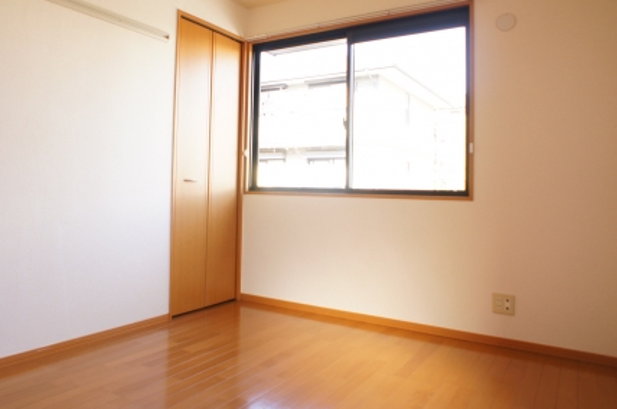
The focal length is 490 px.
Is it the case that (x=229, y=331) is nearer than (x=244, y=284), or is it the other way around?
(x=229, y=331)

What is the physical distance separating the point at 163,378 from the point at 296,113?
8.38 feet

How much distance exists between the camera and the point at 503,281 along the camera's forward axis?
334 centimetres

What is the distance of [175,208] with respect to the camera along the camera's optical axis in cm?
358

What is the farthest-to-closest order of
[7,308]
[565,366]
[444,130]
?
1. [444,130]
2. [565,366]
3. [7,308]

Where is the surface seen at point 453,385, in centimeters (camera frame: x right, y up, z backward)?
(71, -90, -261)

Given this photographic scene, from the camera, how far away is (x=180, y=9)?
3.53 metres

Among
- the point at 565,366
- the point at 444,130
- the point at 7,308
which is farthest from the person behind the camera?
the point at 444,130

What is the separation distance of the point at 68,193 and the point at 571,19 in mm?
3206

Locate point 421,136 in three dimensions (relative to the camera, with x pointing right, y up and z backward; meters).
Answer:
(0.81, 0.51, -3.68)

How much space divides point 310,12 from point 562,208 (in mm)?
2365

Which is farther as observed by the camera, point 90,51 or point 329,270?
point 329,270

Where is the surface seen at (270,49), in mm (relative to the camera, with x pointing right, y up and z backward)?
(-353, 1401, -4329)

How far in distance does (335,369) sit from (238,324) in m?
1.04

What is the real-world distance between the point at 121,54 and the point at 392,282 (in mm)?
2479

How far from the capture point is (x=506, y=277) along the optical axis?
333 centimetres

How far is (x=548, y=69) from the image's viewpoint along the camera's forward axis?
3.19 metres

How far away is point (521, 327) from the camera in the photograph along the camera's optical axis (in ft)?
10.8

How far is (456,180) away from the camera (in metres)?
3.55

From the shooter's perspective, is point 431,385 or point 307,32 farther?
point 307,32

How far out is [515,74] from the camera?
3.29m

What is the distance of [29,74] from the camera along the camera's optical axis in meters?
2.48

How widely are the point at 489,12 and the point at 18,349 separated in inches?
140
